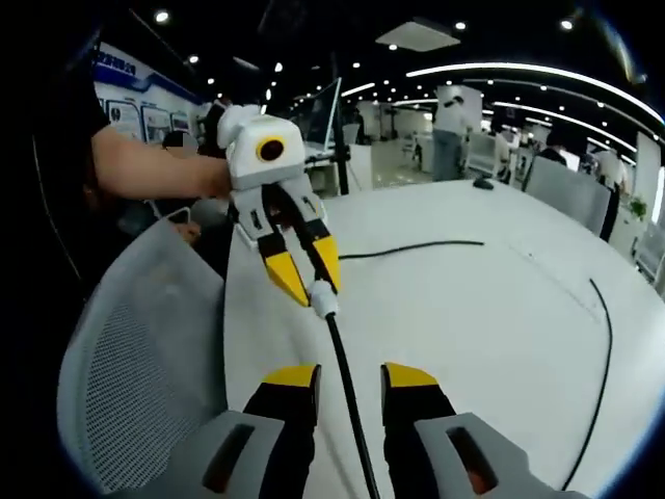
Which would the camera see as farther away: the spot at pixel (414, 160) or the spot at pixel (417, 282)? Answer in a sentence. The spot at pixel (414, 160) lies farther out.
If I'm looking through this camera, how far away is the spot at pixel (381, 155)? (in m) Answer in a sentence. It's 4.815 m away.
How far away from the viewer does the spot at pixel (463, 322) sit? (in m) Answer in a sentence. The spot at pixel (463, 322) sits about 0.255 m away.
How far from the camera would you say the spot at pixel (242, 233) is? (in m) Tell me briefly. Maybe 0.183 m.
